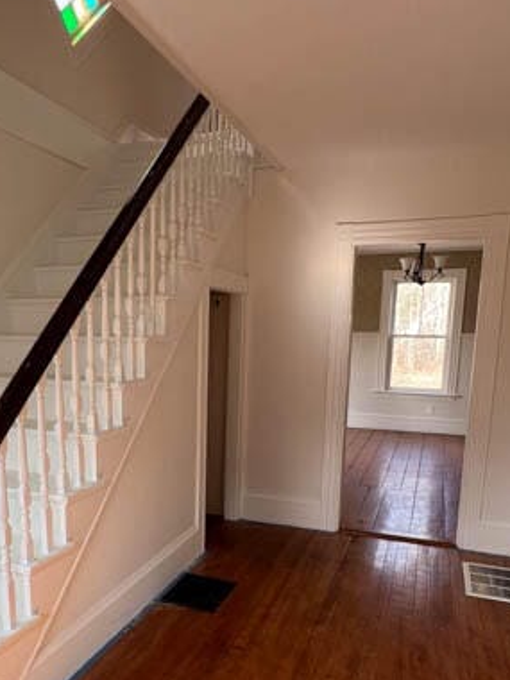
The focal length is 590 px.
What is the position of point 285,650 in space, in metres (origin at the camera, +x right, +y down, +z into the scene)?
(0.13, 1.37, 2.43)

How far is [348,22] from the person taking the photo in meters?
2.28

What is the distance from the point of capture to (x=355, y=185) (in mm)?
3976

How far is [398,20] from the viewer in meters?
2.28

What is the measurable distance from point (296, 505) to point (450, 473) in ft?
8.36

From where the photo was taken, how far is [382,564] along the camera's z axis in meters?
3.48

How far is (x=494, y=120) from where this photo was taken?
334 cm

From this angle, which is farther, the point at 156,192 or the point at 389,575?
the point at 389,575

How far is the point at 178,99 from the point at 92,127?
136 cm

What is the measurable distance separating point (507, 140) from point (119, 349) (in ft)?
8.31

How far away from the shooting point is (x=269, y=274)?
412 centimetres

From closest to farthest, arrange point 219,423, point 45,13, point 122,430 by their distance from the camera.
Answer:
point 122,430 → point 45,13 → point 219,423

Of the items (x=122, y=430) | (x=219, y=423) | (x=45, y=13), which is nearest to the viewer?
(x=122, y=430)

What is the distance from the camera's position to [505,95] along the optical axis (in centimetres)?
301

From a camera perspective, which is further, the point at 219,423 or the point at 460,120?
the point at 219,423

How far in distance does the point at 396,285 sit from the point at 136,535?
675cm

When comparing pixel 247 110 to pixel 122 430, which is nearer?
pixel 122 430

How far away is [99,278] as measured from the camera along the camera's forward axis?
2.16 m

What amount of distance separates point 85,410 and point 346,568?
1.93m

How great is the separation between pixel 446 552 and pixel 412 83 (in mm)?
2643

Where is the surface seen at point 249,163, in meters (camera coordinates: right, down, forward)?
(-0.07, -1.09, 4.07)

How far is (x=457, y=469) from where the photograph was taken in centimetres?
619

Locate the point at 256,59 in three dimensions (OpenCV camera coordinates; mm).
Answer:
(-19, -1077, 2560)
